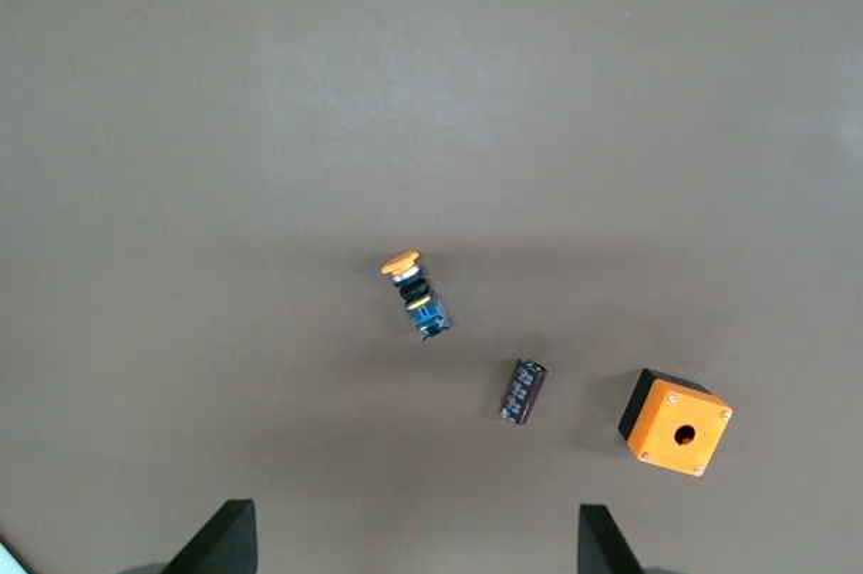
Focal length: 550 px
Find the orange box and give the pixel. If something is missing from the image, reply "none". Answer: column 676, row 422
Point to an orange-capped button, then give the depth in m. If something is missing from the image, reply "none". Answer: column 418, row 297, 0.516 m
